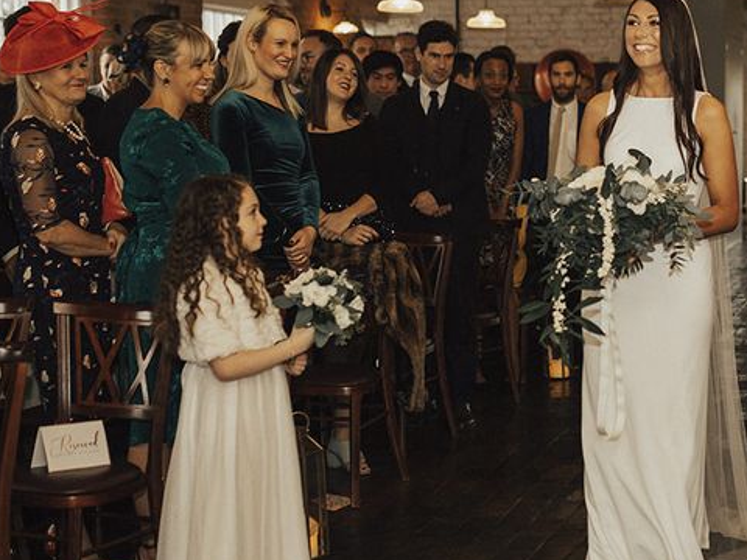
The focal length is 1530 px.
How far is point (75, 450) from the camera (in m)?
4.21
